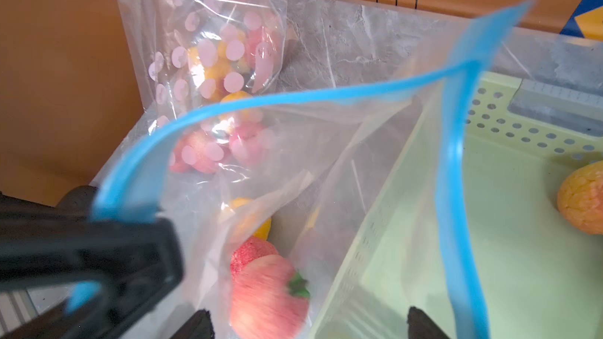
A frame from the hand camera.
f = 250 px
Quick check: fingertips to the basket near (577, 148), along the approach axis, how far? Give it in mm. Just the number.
172
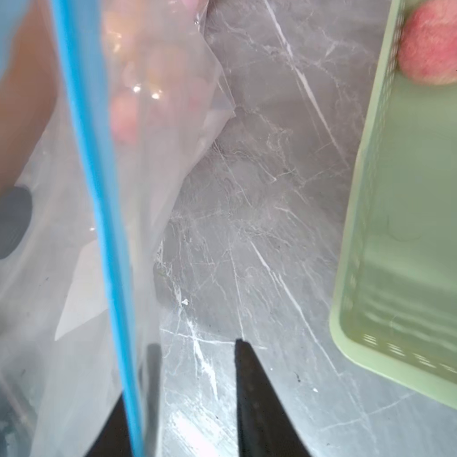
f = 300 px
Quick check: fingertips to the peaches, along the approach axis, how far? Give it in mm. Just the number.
194
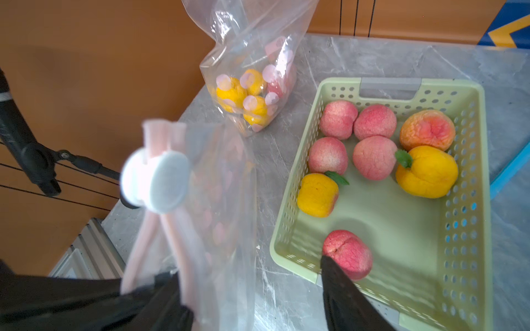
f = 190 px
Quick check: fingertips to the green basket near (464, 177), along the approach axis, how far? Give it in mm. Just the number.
137
